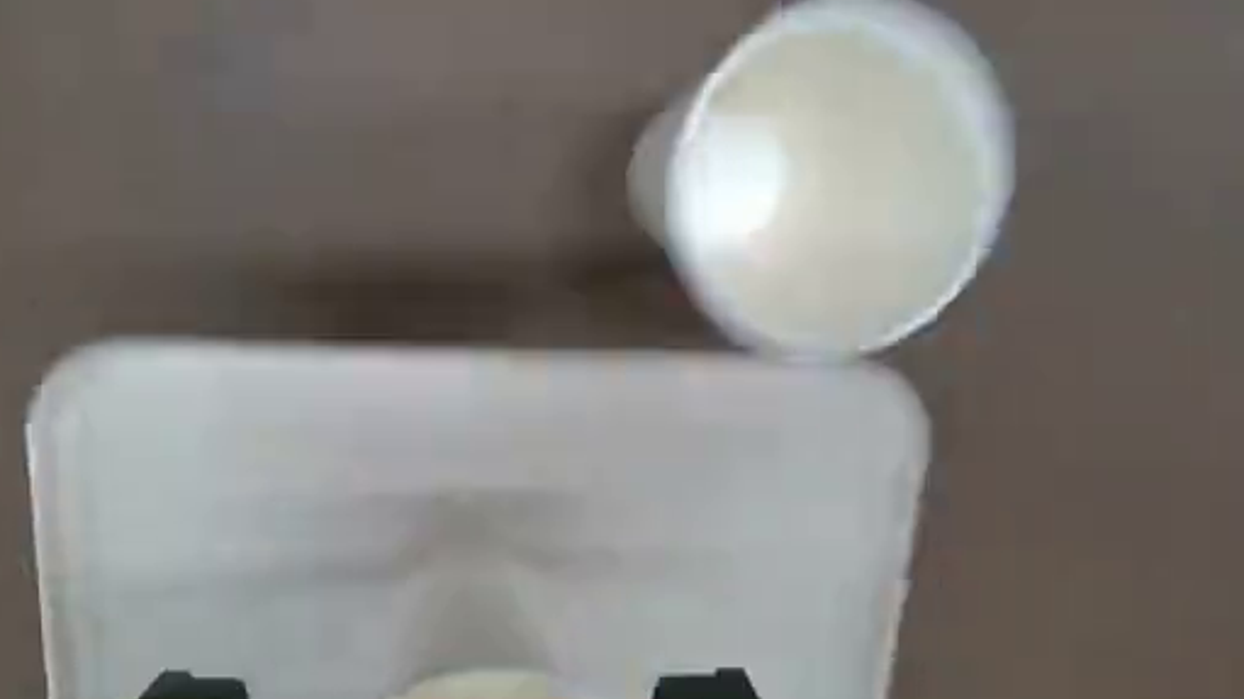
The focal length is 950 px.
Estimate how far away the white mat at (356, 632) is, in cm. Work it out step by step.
Real span ≈ 30.6 cm
Edge pixels: (42, 632), (897, 632)
Apparent span = 897 − 42 = 855 px
Depth = focal length × real span ÷ apparent span = 950 × 30.6 ÷ 855 = 34.0 cm
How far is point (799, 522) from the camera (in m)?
0.34
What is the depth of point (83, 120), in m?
0.28
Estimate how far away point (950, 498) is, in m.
0.34
